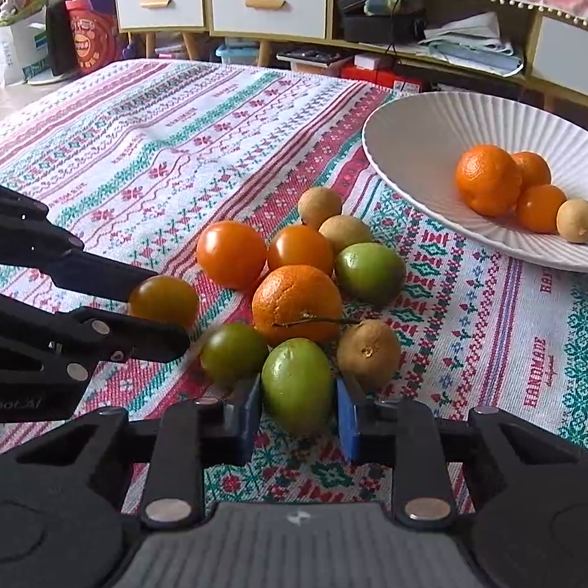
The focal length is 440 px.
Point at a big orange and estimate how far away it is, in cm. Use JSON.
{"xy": [489, 180], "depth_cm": 23.3}
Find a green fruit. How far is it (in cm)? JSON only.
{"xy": [299, 388], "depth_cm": 13.5}
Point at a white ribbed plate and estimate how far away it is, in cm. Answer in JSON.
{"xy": [417, 138], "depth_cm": 28.9}
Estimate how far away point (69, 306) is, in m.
0.206
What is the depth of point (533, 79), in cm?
90.7
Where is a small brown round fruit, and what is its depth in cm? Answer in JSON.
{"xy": [577, 218], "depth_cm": 20.8}
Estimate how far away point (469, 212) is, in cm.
25.1
